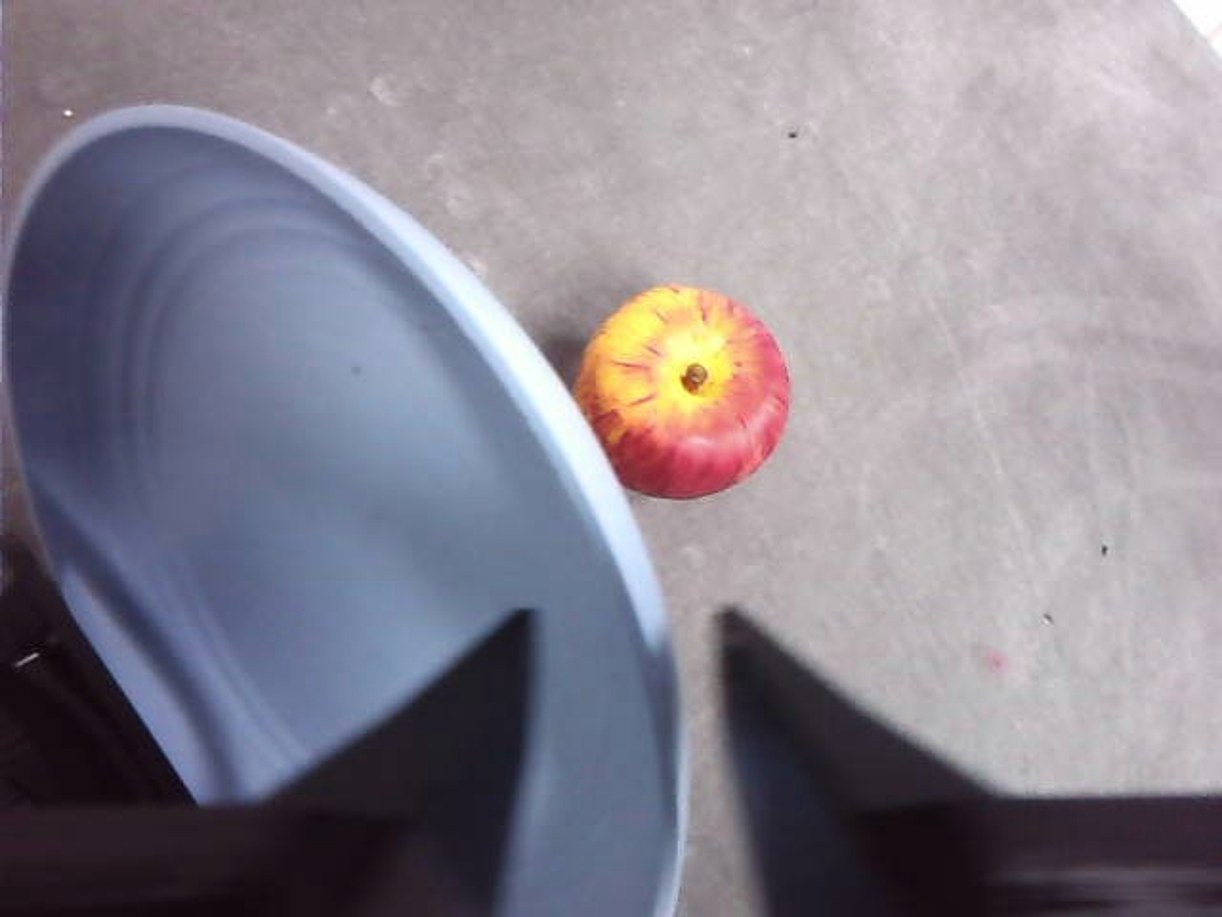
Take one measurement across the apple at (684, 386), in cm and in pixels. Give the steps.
Physical size ≈ 7.2 cm
Endpoints: (635, 296), (736, 480)
Size in pixels = √((736 - 635)² + (480 - 296)²) = 210 px
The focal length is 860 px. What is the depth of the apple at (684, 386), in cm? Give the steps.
Depth = focal length × physical size / size in pixels = 860 × 7.2 / 210 = 29.5 cm
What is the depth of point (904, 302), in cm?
41.6
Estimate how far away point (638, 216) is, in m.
0.38
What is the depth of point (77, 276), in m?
0.18
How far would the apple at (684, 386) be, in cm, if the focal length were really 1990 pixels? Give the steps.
Depth = focal length × physical size / size in pixels = 1990 × 7.2 / 210 = 68.2 cm
